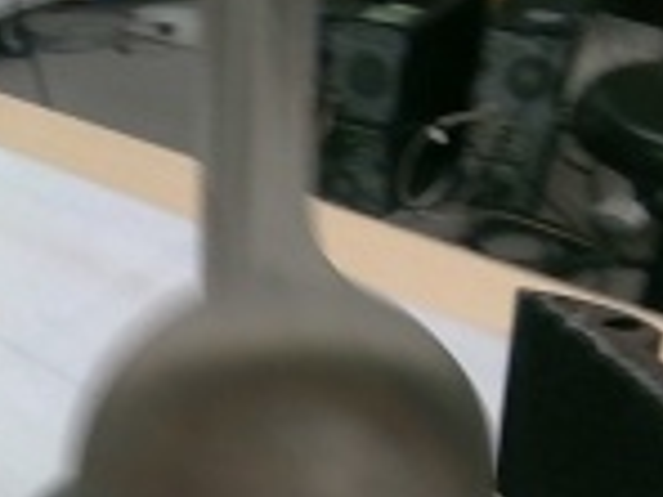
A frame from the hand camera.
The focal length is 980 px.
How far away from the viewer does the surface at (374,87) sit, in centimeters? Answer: 177.5
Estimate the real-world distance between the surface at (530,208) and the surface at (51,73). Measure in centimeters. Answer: 135.5
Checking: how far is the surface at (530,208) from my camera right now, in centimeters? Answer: 190.9
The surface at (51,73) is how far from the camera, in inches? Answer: 101.5
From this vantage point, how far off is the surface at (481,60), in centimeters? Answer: 178.8
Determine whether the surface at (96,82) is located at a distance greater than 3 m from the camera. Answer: no
